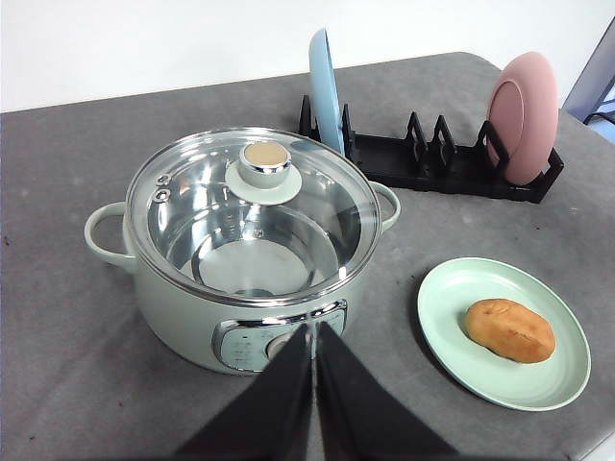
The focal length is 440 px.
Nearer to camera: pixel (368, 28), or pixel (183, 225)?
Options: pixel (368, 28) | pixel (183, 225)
pixel (183, 225)

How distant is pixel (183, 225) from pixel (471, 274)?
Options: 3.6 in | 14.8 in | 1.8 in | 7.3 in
14.8 in

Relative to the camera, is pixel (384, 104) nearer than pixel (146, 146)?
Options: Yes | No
No

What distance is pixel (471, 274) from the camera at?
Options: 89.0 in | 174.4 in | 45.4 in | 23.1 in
23.1 in

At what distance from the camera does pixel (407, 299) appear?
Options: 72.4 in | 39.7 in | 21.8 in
21.8 in

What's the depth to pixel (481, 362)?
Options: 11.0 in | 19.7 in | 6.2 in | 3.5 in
19.7 in

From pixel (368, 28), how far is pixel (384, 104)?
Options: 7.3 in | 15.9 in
7.3 in

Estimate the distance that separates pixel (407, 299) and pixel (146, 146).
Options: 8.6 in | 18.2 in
18.2 in

